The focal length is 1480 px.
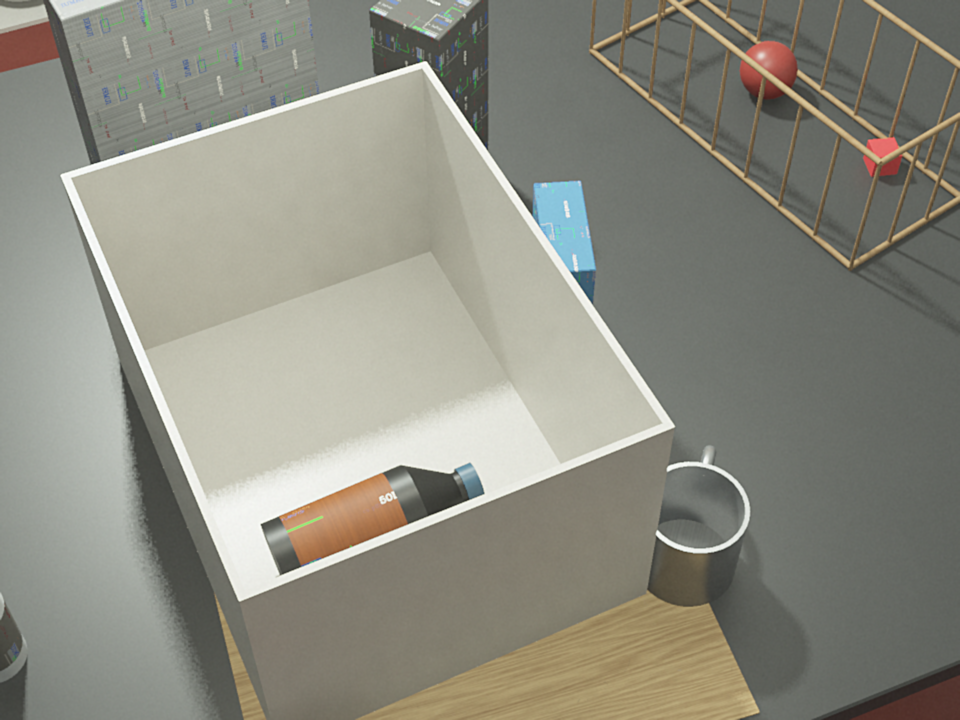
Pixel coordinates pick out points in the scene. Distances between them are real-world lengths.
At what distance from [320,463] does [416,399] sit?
10.1 cm

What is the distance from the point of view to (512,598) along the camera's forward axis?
1.042 meters

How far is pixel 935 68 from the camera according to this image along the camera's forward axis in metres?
1.516

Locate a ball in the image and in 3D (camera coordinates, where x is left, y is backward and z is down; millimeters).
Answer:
[773, 63], at (-287, -1444, -290)

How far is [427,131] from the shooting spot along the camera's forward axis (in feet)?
4.043

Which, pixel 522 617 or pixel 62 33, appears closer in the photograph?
pixel 522 617

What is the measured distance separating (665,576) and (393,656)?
0.218 meters

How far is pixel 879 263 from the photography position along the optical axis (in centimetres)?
134.9

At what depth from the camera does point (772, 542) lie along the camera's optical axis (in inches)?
45.93

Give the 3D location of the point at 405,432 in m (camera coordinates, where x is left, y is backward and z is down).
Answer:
(0.062, -1.228, 0.060)

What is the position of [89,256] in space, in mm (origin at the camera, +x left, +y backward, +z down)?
(300, -1136, -80)

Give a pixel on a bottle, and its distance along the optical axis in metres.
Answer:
(365, 512), 1.093 metres

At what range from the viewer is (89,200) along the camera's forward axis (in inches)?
44.62

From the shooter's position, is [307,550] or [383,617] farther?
[307,550]

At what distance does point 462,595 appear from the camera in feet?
3.301

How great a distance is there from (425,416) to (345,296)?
6.00 inches

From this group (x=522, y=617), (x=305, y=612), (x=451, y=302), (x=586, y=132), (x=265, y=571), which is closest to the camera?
(x=305, y=612)

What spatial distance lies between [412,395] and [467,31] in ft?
1.037

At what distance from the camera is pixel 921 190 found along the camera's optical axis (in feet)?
4.616
